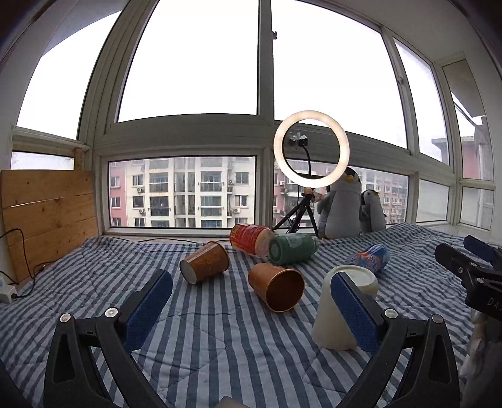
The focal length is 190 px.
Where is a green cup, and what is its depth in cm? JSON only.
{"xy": [286, 248], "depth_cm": 45.0}
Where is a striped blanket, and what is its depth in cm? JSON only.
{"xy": [215, 343], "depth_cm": 20.5}
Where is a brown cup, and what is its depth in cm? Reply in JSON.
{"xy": [208, 261], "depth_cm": 36.4}
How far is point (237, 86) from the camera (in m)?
0.649
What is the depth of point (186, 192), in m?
0.739
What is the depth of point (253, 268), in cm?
34.3
